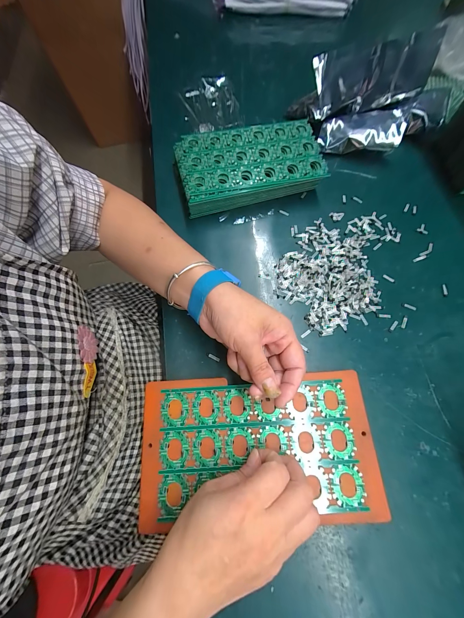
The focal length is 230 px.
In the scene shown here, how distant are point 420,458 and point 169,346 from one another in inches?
11.80

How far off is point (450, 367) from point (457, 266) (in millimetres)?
144

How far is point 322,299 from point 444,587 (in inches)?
11.52

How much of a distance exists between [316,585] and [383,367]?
0.223 metres

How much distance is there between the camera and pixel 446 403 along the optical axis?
0.265 meters

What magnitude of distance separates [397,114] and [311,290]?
31.6cm

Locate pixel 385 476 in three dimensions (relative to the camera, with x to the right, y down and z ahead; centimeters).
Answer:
(15.9, 17.5, 24.1)

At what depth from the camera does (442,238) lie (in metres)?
0.342

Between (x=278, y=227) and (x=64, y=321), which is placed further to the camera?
(x=278, y=227)

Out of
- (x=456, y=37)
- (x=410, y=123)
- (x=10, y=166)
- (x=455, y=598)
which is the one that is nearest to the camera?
(x=10, y=166)

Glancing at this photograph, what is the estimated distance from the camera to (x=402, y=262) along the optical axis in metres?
0.328

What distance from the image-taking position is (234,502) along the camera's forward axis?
0.555ft

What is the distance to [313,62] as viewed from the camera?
347mm

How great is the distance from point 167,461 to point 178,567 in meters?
0.082

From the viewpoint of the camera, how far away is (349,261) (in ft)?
1.069

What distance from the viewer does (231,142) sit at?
0.358 metres

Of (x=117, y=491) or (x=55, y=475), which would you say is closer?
(x=55, y=475)

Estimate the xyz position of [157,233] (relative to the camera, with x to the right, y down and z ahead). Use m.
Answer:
(-0.086, -0.085, 0.264)

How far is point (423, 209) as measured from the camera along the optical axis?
1.176ft

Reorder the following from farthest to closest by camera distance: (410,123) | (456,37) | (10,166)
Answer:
(456,37), (410,123), (10,166)

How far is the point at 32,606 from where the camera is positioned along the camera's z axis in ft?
1.196

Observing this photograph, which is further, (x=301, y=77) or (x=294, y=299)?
(x=301, y=77)

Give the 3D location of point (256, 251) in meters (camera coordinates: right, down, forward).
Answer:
(0.034, -0.080, 0.334)
